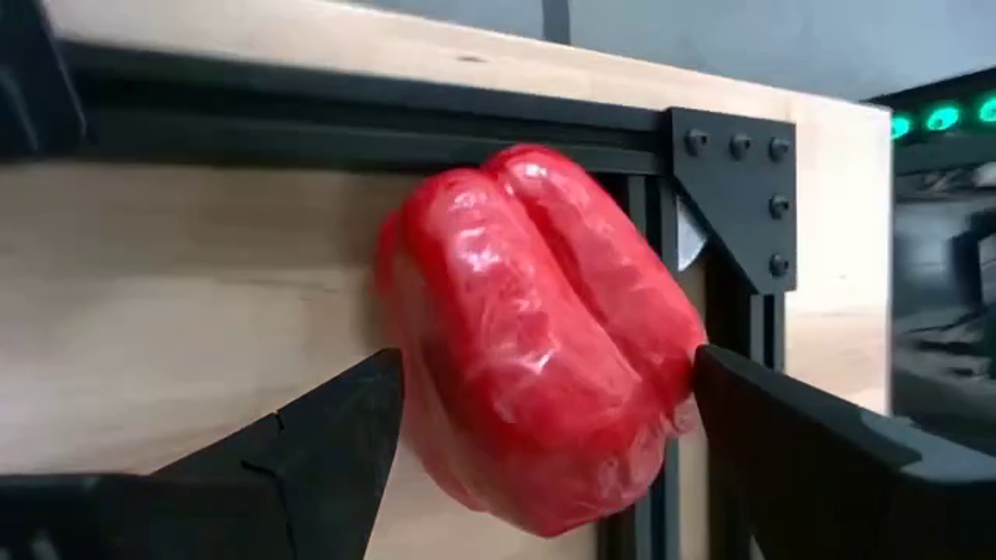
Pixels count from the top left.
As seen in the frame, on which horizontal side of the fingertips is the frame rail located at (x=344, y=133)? Left.
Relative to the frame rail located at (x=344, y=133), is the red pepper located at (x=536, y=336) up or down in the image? Down.
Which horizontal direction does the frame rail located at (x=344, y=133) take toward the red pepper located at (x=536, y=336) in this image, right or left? Right.
